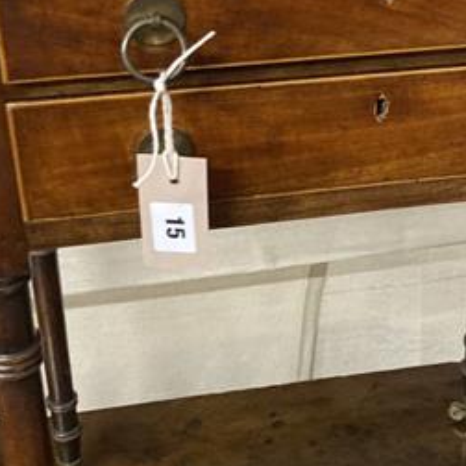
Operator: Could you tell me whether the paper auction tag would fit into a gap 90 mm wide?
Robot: yep
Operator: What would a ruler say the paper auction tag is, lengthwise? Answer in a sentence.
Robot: The longest visible dimension of the paper auction tag is 62 mm.
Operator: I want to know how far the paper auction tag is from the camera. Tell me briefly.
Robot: The depth at the paper auction tag is 1035 mm.
